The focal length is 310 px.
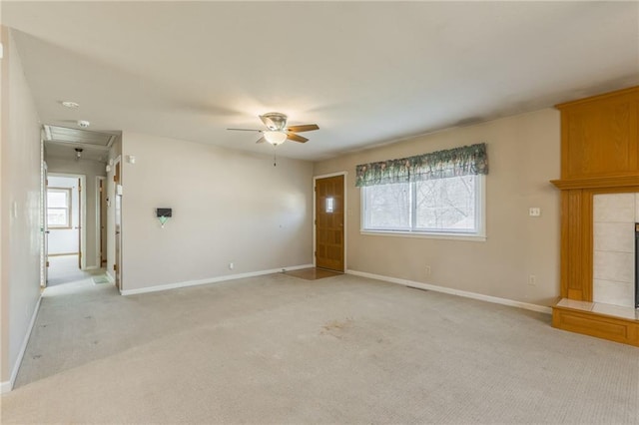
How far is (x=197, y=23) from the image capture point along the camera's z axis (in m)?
2.17

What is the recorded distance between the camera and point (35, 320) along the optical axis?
11.9 feet

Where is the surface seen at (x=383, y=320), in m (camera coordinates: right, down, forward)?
(0.76, 1.27, 3.63)

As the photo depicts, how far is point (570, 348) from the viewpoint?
286cm

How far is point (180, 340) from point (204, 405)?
1.22 meters

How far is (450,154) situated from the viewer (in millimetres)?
4754

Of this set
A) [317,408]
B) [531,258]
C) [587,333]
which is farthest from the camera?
[531,258]

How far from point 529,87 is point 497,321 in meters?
2.61

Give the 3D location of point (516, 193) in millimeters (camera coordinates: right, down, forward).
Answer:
(2665, -263, 4168)

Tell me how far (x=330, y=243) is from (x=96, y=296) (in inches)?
173

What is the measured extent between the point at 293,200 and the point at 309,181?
0.67 m

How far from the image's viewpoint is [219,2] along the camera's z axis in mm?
1949

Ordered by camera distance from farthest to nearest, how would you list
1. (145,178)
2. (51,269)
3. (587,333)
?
1. (51,269)
2. (145,178)
3. (587,333)

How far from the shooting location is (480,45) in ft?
8.05

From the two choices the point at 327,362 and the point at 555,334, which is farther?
the point at 555,334

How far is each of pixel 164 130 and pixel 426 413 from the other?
495 cm

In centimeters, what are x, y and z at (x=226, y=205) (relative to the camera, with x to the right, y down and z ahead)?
(-182, -15, 600)

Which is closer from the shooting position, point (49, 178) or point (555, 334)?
point (555, 334)

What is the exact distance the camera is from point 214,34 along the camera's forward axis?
7.54 ft

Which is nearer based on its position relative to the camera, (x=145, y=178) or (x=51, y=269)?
(x=145, y=178)

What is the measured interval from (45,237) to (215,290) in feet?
10.4

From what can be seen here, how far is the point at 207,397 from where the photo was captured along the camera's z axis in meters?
2.11

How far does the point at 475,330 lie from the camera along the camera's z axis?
3.30 meters
